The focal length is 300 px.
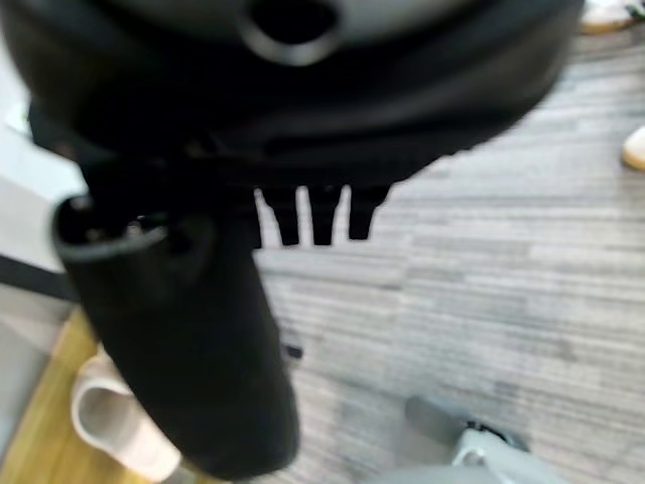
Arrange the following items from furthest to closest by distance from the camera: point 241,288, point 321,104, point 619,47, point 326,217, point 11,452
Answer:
point 619,47
point 11,452
point 326,217
point 241,288
point 321,104

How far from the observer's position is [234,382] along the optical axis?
8.4 cm

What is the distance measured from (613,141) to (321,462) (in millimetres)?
813

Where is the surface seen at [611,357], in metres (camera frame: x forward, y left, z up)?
(0.451, -0.432, -0.159)

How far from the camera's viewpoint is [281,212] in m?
0.10

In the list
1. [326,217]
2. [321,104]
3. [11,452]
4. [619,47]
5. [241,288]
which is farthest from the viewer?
[619,47]

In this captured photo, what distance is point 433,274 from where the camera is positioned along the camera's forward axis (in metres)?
0.62

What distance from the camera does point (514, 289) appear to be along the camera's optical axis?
0.54m

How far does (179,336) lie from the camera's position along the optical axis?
73 mm

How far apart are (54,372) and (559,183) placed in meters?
0.96

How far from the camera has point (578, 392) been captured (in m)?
0.45

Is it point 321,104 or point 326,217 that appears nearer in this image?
point 321,104

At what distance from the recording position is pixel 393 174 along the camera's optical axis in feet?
0.22

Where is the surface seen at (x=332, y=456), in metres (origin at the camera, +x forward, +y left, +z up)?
(0.580, -0.020, -0.391)

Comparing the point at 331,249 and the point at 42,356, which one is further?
the point at 331,249

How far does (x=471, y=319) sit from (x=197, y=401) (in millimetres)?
571

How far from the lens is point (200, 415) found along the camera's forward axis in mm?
87

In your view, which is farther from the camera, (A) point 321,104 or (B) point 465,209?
(B) point 465,209

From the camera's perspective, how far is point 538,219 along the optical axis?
0.57 meters

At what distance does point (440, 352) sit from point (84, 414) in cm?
57.6

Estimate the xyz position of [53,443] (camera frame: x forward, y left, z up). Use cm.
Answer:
(50.2, 44.8, -32.1)

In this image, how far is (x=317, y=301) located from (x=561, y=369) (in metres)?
0.46

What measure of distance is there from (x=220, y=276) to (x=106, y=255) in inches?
0.89
